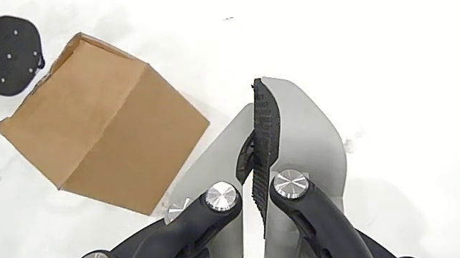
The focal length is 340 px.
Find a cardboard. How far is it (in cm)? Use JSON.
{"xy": [105, 130], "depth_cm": 18.5}
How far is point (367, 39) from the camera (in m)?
0.244
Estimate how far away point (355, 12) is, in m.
0.259
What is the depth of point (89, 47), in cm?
20.6
